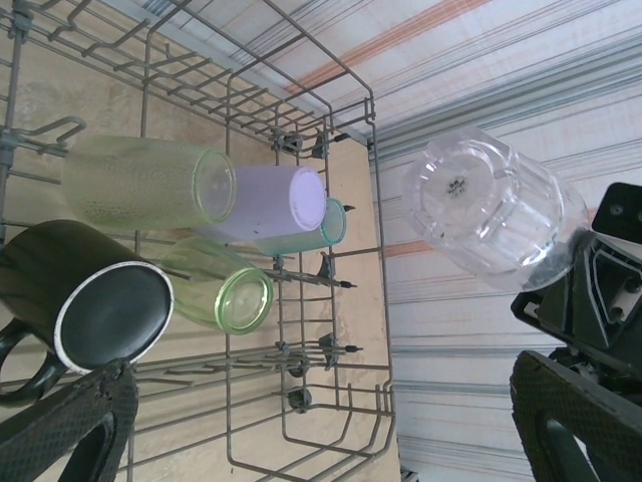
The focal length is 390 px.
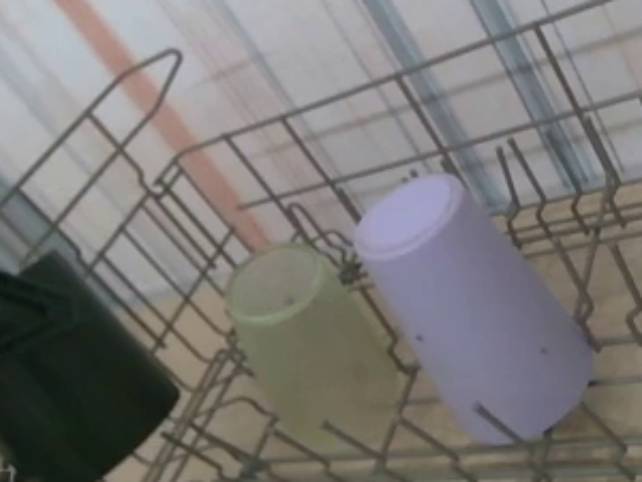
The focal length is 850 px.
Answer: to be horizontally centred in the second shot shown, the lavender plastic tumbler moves left.
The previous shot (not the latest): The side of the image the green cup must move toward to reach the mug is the left.
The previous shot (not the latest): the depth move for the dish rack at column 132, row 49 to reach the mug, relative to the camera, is closer
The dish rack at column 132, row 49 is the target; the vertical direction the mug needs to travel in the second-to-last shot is up.
